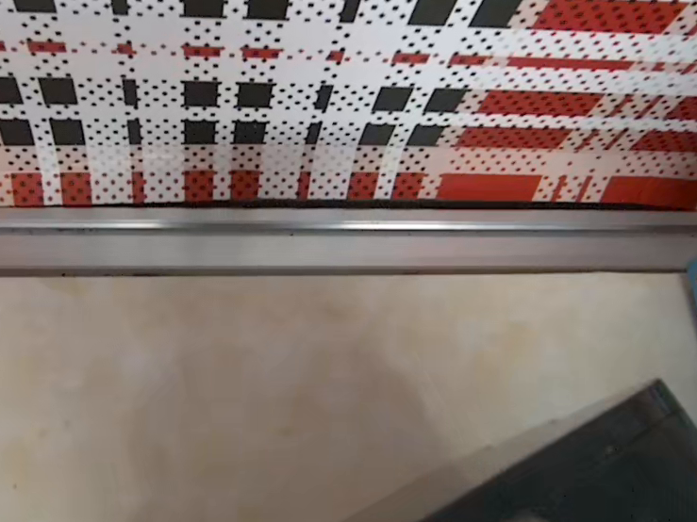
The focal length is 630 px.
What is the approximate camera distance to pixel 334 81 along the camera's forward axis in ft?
1.15

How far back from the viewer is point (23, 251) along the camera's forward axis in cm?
36.2

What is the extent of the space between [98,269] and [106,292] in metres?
0.02

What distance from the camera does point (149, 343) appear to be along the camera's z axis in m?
0.35

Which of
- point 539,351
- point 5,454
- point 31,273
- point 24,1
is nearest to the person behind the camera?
point 24,1

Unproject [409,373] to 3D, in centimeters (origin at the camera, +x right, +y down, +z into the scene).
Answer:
(3.1, 5.8, 38.0)

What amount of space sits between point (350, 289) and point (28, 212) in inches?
8.21

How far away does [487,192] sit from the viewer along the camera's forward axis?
46.0 centimetres

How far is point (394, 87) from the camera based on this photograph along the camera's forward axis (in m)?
0.36

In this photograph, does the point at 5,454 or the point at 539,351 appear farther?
the point at 539,351

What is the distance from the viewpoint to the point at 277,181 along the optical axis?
16.46 inches

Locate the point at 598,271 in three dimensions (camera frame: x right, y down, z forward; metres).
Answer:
(0.148, 0.004, 0.434)

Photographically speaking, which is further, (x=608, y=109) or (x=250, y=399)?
(x=608, y=109)

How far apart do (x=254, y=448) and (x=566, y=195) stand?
271 millimetres

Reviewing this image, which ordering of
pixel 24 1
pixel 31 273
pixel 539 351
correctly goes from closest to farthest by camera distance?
pixel 24 1
pixel 31 273
pixel 539 351

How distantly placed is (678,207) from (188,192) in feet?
1.11

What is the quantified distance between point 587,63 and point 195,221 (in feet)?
0.78

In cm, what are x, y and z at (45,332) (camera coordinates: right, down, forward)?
(-17.0, 3.8, 33.7)

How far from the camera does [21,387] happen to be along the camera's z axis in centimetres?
32.3

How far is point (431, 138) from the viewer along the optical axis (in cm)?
41.4

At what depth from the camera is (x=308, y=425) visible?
1.164 feet

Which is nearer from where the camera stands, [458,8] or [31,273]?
[458,8]

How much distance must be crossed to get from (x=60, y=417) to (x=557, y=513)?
251mm
